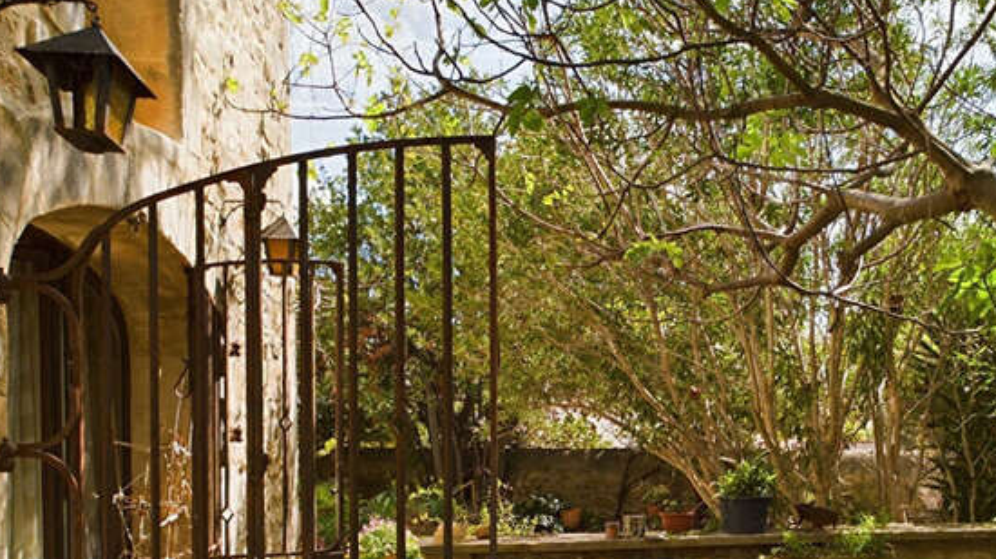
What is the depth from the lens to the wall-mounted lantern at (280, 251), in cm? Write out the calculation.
Edge pixels: (278, 217), (284, 276)
Physical size across the view: about 28.3 cm
Apparent size = sqrt((284 - 278)^2 + (276 - 217)^2) = 59 px
Focal length: about 1090 px
Distance from the camera = focal length * physical size / apparent size = 1090 * 28.3 / 59 = 522.8 cm
